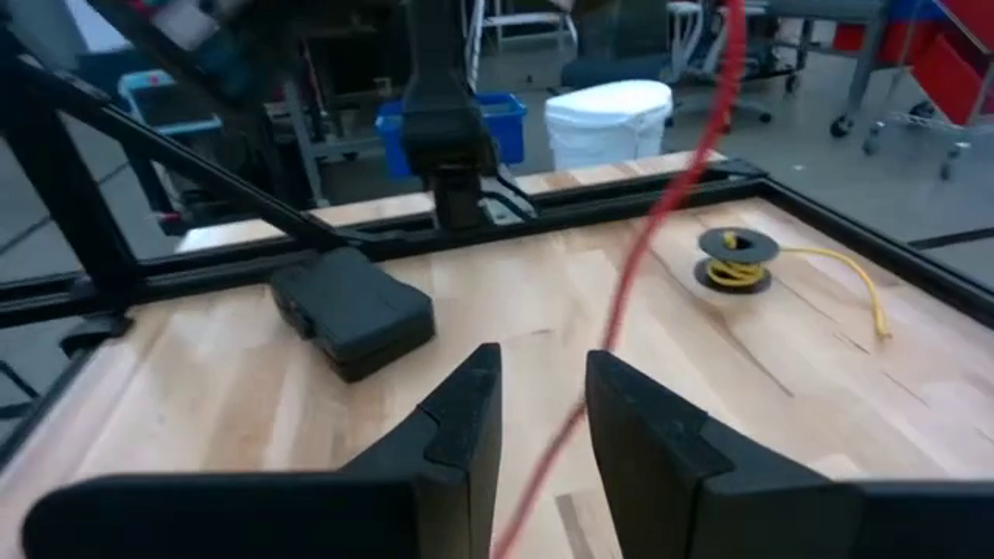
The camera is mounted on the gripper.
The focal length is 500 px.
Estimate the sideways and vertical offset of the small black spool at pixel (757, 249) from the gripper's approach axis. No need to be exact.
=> Go 22 cm to the right and 7 cm down.
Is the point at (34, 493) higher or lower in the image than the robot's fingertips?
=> The point at (34, 493) is lower in the image.
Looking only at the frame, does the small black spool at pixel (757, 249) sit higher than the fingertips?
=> Yes.
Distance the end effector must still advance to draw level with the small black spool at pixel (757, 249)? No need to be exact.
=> 33 cm or so.
